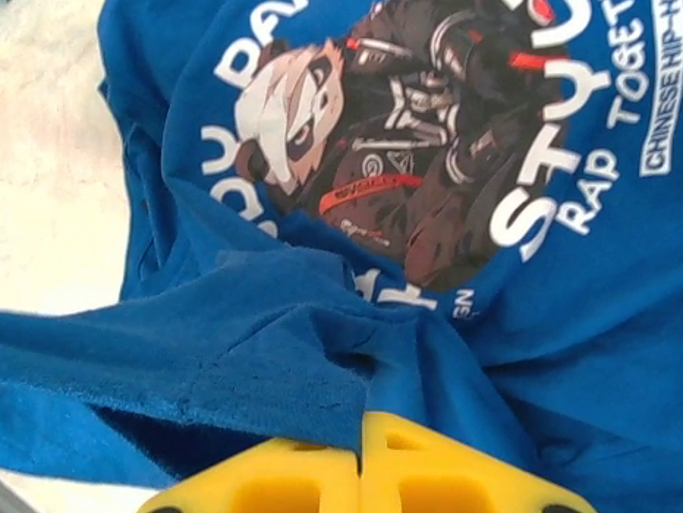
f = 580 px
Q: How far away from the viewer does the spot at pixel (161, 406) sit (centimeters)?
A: Roughly 8.9 cm
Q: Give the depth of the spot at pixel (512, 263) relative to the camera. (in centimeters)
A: Roughly 24.5 cm
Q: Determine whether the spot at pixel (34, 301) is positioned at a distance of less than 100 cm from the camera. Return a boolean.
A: True
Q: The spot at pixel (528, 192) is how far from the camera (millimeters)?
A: Roughly 246 mm
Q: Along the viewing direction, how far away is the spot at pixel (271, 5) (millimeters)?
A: Roughly 330 mm
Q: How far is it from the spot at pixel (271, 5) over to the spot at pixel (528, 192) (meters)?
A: Roughly 0.189 m
